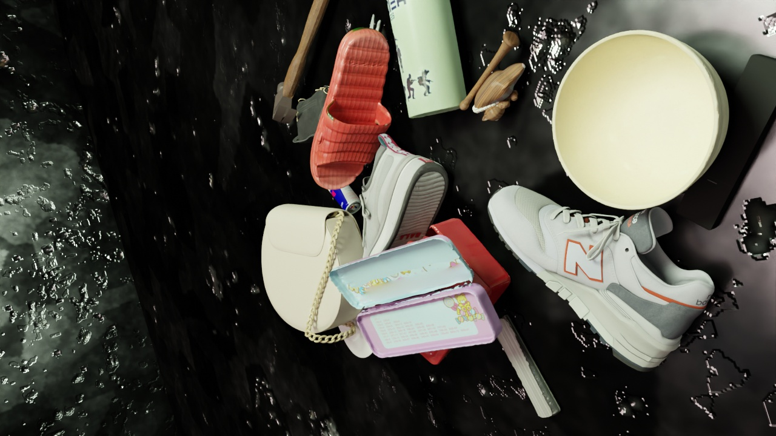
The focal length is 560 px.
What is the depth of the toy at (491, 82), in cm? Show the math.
Edge pixels: (514, 31), (465, 110)
Physical size across the view ≈ 10.5 cm
Size in the image = √((514 − 465)² + (110 − 31)²) = 93 px
Distance from the camera = focal length × physical size / size in the image = 560 × 10.5 / 93 = 63.2 cm
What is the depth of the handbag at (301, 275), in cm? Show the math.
Edge pixels: (312, 205), (312, 333)
Physical size across the view ≈ 21.4 cm
Size in the image = 333 − 205 = 128 px
Distance from the camera = focal length × physical size / size in the image = 560 × 21.4 / 128 = 93.6 cm
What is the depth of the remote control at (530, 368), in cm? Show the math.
Edge pixels: (500, 319), (551, 416)
Physical size across the view ≈ 14.3 cm
Size in the image = √((551 − 500)² + (416 − 319)²) = 110 px
Distance from the camera = focal length × physical size / size in the image = 560 × 14.3 / 110 = 72.8 cm
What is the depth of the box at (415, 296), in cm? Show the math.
Edge pixels: (358, 333), (485, 290)
Physical size across the view ≈ 17.0 cm
Size in the image = √((485 − 358)² + (333 − 290)²) = 134 px
Distance from the camera = focal length × physical size / size in the image = 560 × 17.0 / 134 = 71.0 cm
